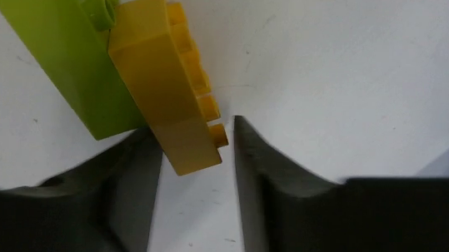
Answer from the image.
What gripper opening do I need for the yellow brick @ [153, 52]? Roughly 1.0 in
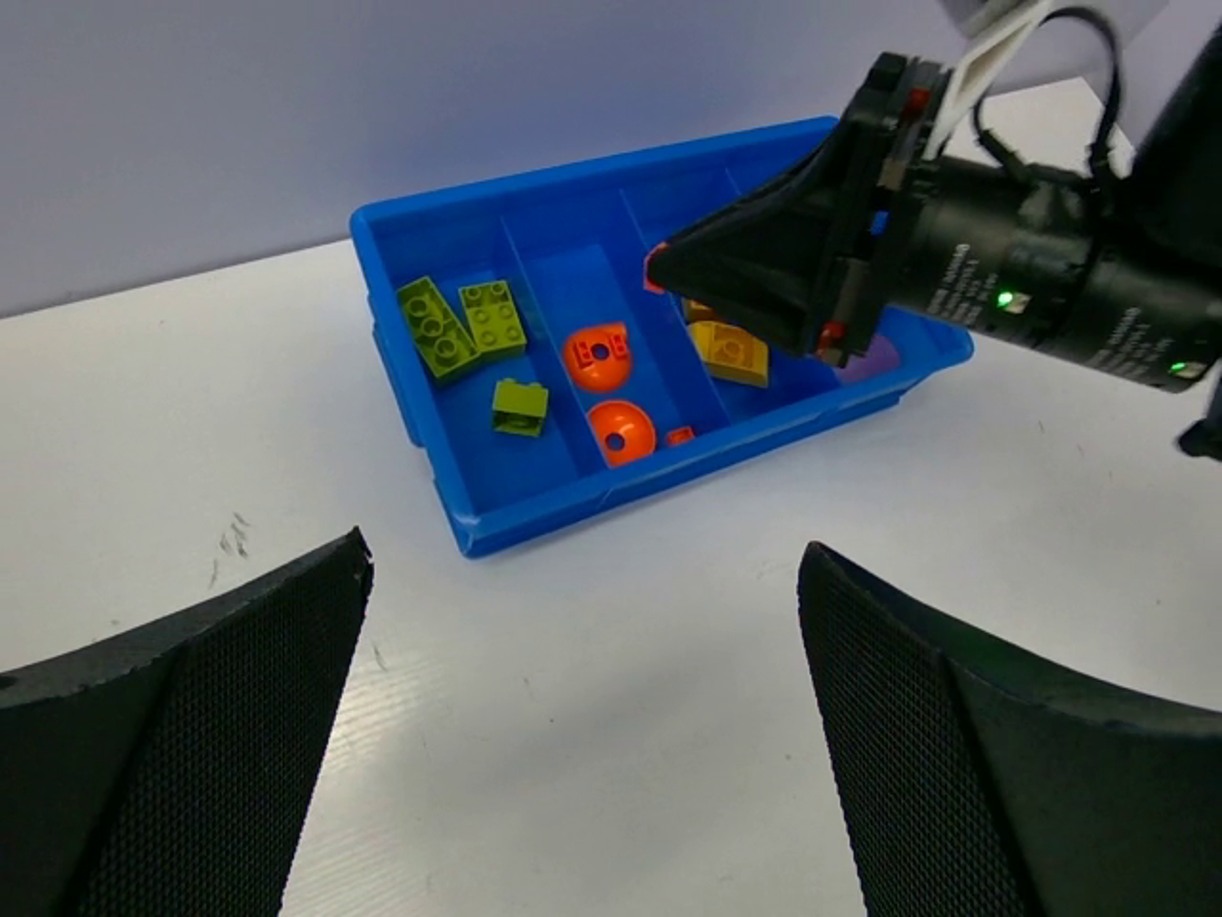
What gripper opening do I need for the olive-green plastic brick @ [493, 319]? Roughly 1.2 in
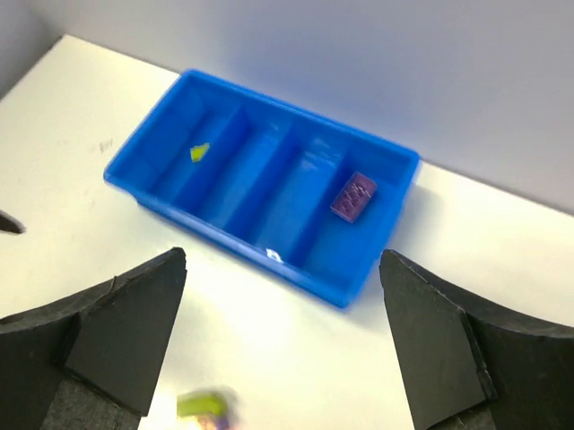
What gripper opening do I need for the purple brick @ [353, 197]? Roughly 1.4 in
